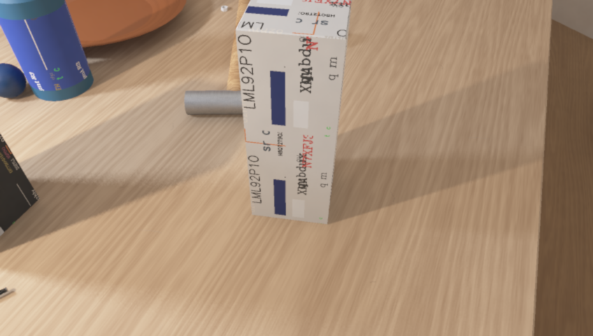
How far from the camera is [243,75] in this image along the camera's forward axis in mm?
297

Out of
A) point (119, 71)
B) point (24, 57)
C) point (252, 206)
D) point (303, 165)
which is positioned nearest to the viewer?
point (303, 165)

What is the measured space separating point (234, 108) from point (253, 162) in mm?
153

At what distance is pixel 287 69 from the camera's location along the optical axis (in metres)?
0.289

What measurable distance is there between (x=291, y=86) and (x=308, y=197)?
0.364ft

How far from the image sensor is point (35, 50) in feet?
1.552

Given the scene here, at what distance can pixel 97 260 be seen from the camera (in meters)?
0.367

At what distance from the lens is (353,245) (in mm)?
382

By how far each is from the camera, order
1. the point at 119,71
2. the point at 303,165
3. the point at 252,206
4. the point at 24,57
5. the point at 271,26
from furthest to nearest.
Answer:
the point at 119,71 > the point at 24,57 > the point at 252,206 > the point at 303,165 > the point at 271,26

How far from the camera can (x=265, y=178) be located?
0.366 metres

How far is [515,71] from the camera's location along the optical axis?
58.1 cm

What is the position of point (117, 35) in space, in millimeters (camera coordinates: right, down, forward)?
(-253, -187, 623)

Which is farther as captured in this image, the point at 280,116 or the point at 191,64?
the point at 191,64

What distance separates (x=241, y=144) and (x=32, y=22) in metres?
0.246

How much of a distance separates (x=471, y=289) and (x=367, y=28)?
0.431m

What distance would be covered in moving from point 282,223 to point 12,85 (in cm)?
35.7

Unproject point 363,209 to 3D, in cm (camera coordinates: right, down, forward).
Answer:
(6.3, 3.9, 41.0)

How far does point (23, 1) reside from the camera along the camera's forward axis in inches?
17.25

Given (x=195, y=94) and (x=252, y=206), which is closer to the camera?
(x=252, y=206)

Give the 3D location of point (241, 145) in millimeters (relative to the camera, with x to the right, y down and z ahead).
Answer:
(-58, -23, 470)

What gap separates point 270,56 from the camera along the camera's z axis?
284 mm

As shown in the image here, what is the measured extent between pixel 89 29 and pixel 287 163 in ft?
1.480

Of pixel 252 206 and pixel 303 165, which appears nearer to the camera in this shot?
pixel 303 165
